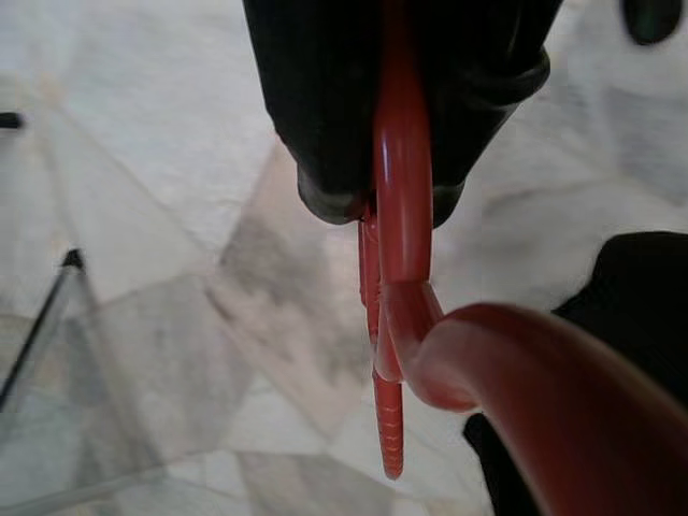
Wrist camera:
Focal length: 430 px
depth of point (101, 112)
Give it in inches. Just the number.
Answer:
25.3
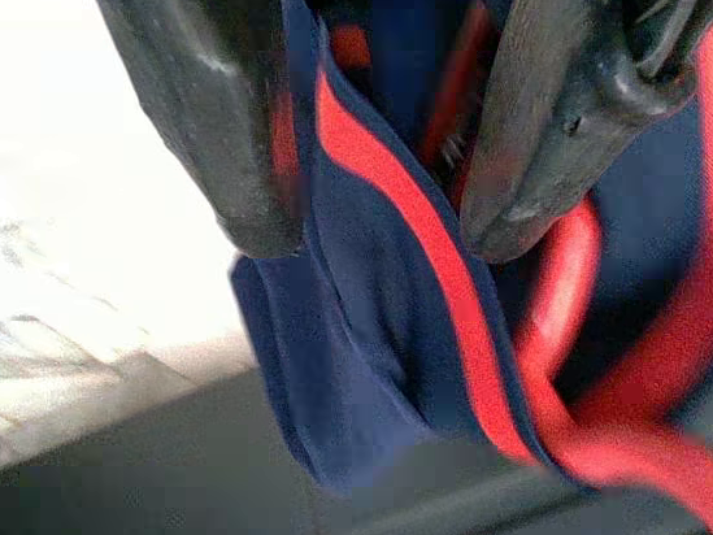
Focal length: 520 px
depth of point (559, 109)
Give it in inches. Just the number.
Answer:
2.4
